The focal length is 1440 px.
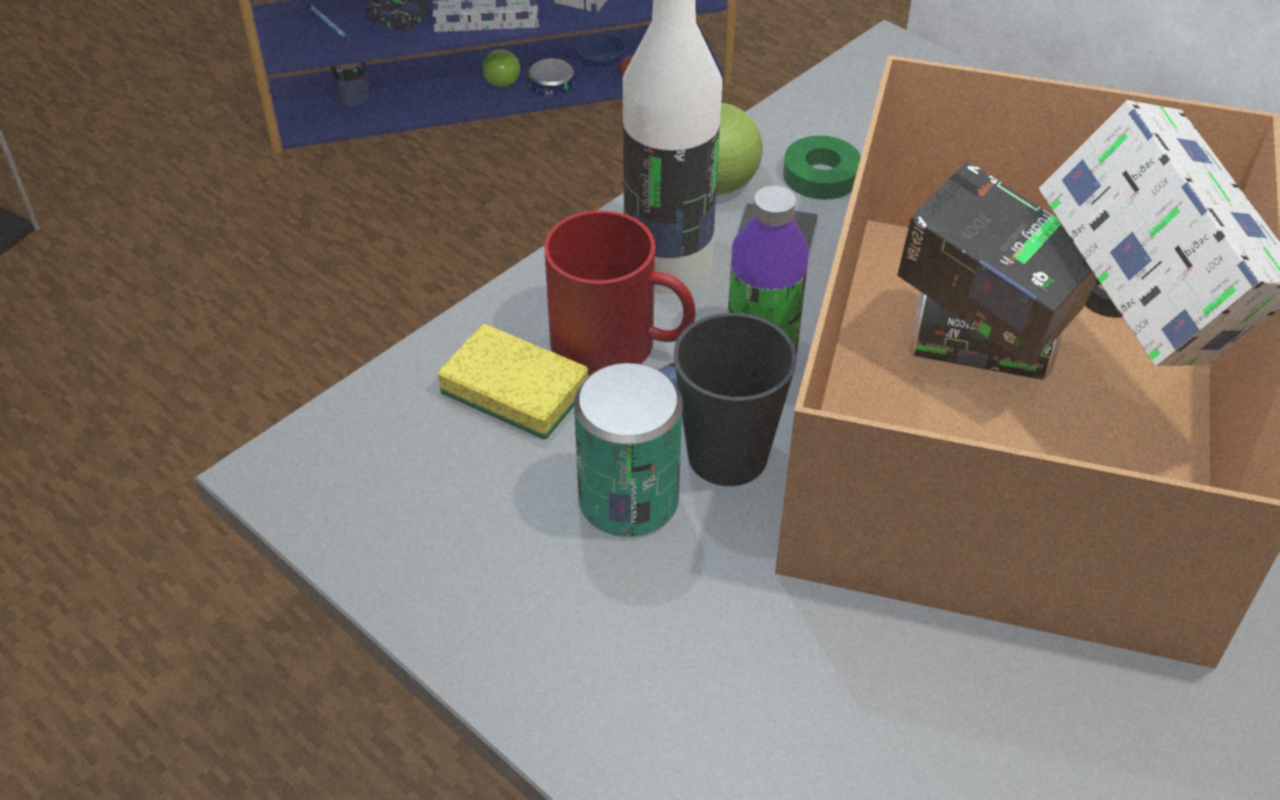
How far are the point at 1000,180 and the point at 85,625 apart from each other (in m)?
1.345

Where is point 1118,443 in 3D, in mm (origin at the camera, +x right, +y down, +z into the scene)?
(364, 33, 1092)

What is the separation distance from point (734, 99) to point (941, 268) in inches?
68.15

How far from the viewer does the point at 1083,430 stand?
1.101 meters

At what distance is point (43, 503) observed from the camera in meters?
2.049

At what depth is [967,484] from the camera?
0.894m

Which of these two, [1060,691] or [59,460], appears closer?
[1060,691]

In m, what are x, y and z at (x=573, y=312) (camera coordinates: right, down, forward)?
(-0.051, -0.067, 1.096)

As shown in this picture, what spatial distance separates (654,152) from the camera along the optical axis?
3.619 ft

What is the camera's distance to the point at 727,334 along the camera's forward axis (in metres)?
1.046

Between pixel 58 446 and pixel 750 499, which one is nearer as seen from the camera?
pixel 750 499

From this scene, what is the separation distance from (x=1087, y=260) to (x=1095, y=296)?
19.9cm

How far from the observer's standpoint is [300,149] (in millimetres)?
2611

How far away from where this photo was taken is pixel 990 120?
1164 millimetres

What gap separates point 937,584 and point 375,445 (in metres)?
0.430

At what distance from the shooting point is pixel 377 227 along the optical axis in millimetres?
2464

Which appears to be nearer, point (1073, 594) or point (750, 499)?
point (1073, 594)
